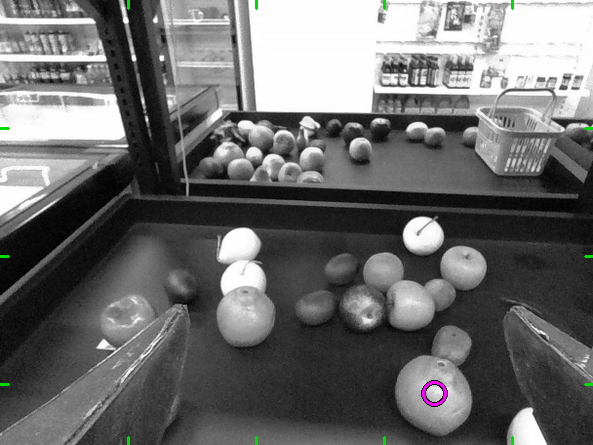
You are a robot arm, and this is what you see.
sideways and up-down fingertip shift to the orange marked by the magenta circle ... right by 14.0 centimeters / down by 33.4 centimeters
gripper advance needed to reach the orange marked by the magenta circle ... 23.5 centimeters
